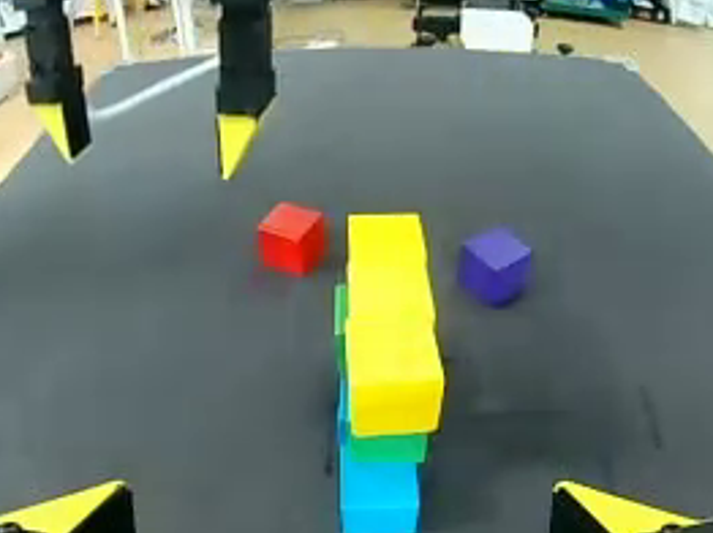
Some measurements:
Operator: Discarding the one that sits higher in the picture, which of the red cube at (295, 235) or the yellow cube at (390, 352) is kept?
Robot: The yellow cube.
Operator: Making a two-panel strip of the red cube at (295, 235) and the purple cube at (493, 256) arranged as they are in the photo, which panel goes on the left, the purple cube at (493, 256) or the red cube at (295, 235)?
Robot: The red cube.
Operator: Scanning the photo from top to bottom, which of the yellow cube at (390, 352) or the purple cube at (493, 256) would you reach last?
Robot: The yellow cube.
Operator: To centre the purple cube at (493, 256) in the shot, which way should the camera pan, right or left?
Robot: Right.
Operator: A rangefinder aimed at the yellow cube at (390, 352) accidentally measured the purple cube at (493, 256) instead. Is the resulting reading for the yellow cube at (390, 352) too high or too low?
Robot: Too high.
